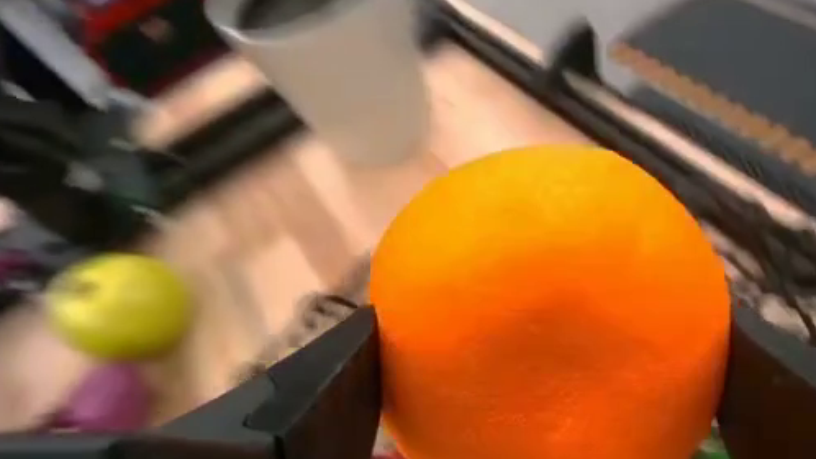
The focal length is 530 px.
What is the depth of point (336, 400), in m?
0.08
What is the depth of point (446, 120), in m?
0.47
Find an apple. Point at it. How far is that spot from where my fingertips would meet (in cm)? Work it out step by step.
Where the fingertips would meet: at (530, 329), depth ≈ 10.9 cm
Apple: at (120, 304), depth ≈ 34.1 cm
Ahead = object depth − fingertip depth = 34.1 − 10.9 = 23.2 cm
Right of the fingertips ≈ -24.2 cm
Down from the fingertips ≈ 2.4 cm
Straight-line distance = √(ahead² + right² + down²) = √(23.2² + (-24.2)² + 2.4²) = 33.6 cm
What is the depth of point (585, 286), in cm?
8.4
